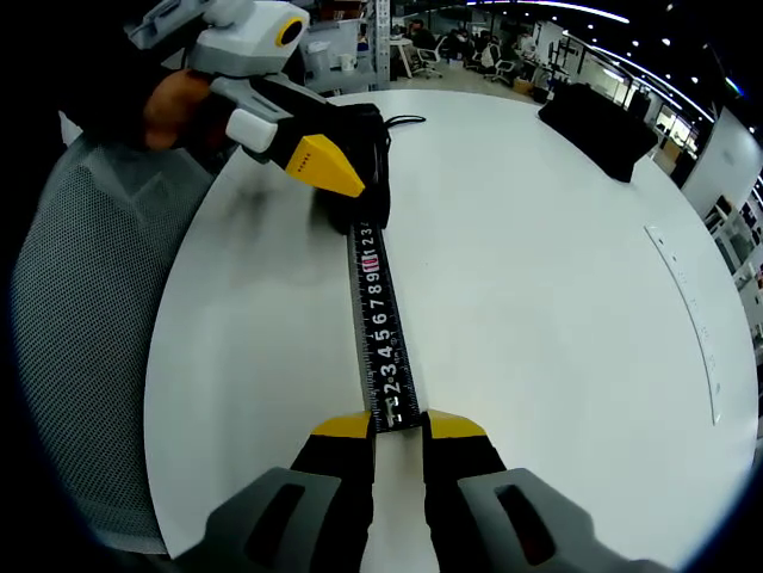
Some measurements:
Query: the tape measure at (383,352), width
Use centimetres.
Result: I'd put it at 2.4 centimetres.
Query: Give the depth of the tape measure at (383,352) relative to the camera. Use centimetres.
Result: The camera is 12.9 centimetres from the tape measure at (383,352).
